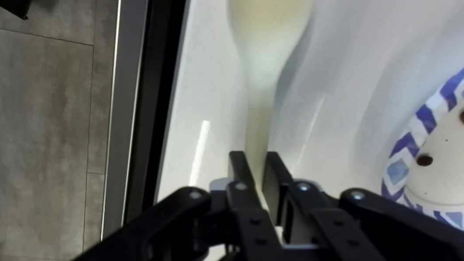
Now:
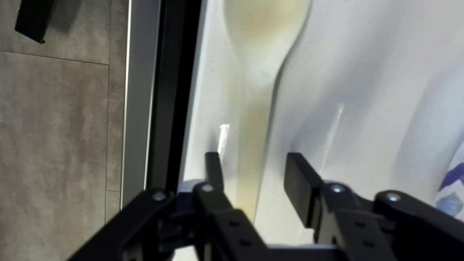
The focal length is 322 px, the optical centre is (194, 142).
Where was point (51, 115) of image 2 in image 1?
[32, 95]
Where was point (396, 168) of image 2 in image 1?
[356, 140]
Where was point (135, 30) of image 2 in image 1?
[123, 1]
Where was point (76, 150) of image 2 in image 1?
[57, 131]
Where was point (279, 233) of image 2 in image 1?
hidden
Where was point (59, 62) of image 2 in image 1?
[42, 40]
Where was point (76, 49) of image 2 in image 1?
[60, 27]
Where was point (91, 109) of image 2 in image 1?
[74, 90]
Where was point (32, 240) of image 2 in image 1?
[10, 221]
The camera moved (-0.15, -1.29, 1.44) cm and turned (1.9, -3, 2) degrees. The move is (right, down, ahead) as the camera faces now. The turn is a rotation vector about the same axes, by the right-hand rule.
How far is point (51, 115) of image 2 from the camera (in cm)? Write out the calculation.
Same point in image 1: (32, 95)
Lens distortion: small
Corrected for the turn = (32, 95) rotated by (-1.9, 3, -2) degrees = (52, 112)
Disparity in y = 112 − 115 = -3 px, too small to triangulate
Depth ≈ 109.1 cm
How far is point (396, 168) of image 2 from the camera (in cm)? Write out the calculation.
Same point in image 1: (356, 140)
Lens distortion: small
Corrected for the turn = (356, 140) rotated by (-1.9, 3, -2) degrees = (378, 145)
Disparity in y = 145 − 168 = -23 px
Pixels from centre = 145 − 142 = 3 px
Depth = (focal length × move down − pixels from centre × move ahead) / disparity = (322 × (-1.29) − 3 × 1.44) / (-23) = (-415.38 − 4.32) / (-23) = -419.7 / (-23) = 18.2 cm
